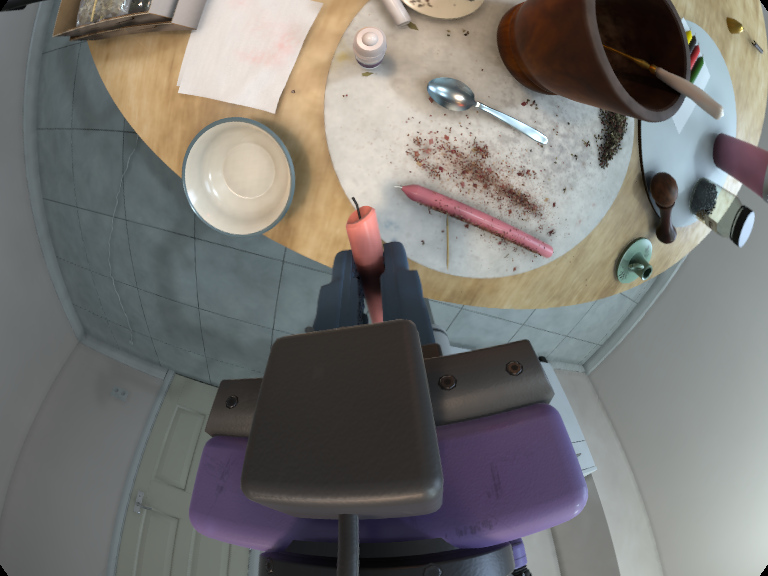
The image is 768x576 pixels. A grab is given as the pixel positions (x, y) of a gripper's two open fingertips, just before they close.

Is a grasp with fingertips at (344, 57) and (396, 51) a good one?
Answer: Yes

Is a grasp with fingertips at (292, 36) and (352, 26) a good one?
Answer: No

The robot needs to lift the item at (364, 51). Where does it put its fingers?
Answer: [[338, 50], [400, 48]]

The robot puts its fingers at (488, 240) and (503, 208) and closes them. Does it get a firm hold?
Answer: Yes

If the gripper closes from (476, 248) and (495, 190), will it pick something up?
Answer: Yes

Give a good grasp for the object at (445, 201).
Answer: [[477, 235], [494, 205]]

